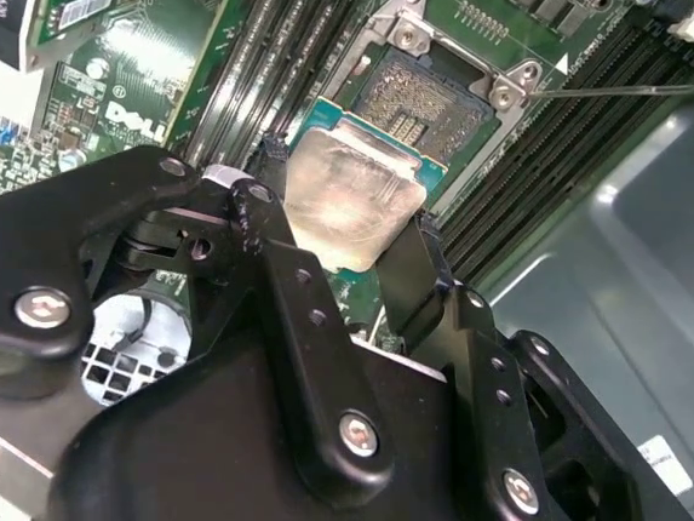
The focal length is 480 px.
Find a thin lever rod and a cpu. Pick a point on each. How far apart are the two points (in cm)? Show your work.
Thin lever rod: pixel (615, 90), depth ≈ 18.5 cm
Cpu: pixel (355, 196), depth ≈ 14.3 cm
Offset across the image ≈ 11.4 cm
Depth offset = 18.5 − 14.3 = 4.2 cm
Total distance = √(offset across the image² + depth offset²) = √(11.4² + 4.2²) = 12.1 cm
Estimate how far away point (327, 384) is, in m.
0.067
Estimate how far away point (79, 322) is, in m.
0.062
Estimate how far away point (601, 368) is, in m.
0.179
